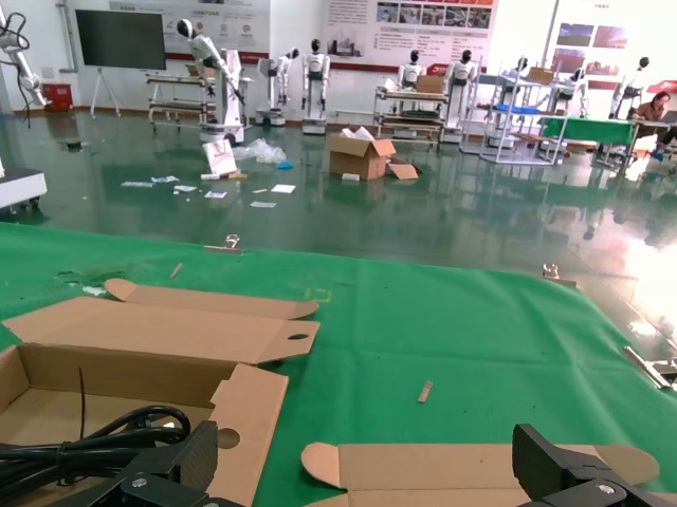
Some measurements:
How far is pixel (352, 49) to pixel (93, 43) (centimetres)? Roughly 372.6 centimetres.
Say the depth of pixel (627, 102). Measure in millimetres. Roughly 5137 millimetres.
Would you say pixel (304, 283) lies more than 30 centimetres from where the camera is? Yes.
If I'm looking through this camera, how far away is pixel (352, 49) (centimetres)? Roughly 609.4 centimetres.
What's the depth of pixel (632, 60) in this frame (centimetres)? Roughly 503.1 centimetres.
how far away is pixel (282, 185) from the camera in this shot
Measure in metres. Roughly 3.949 metres.
